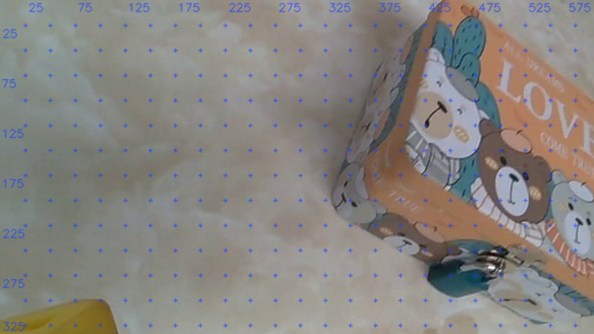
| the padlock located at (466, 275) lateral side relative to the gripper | right |
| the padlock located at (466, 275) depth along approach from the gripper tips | 14.0 centimeters |
